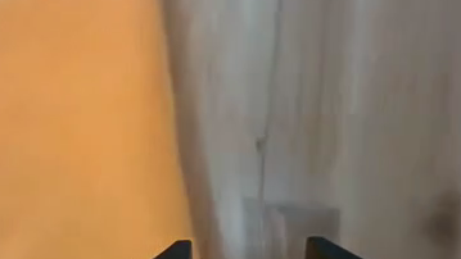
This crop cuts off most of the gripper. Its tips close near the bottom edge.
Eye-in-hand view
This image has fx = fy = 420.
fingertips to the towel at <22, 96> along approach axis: 0.10m.
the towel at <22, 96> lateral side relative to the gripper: Left.
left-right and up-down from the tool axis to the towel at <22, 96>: 0.10m to the left; 0.03m up.
